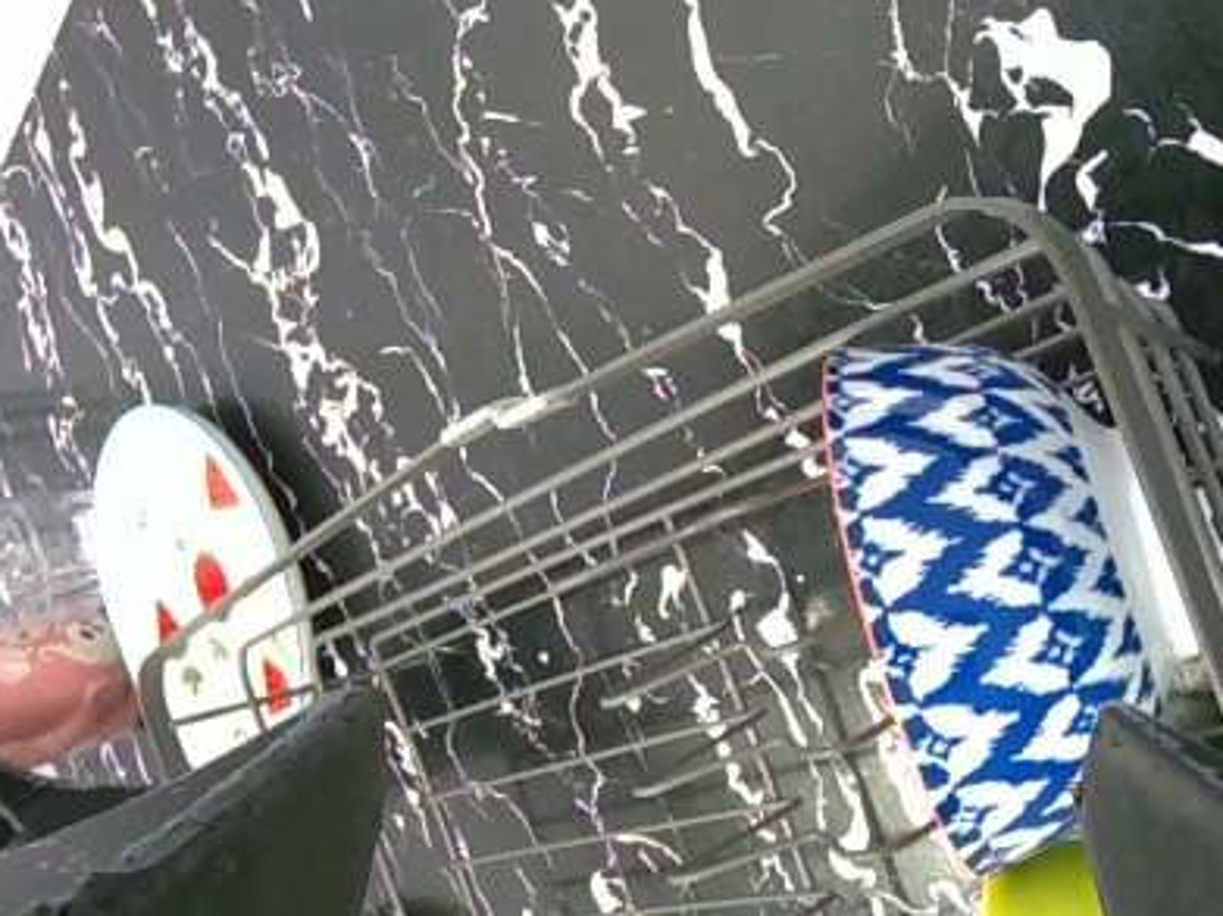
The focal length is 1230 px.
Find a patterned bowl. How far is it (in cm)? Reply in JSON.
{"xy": [1005, 639], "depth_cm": 21.0}
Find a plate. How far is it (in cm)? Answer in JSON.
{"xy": [192, 529], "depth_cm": 63.9}
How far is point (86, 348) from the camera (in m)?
0.687
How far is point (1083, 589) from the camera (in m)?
0.214
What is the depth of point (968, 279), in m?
0.327
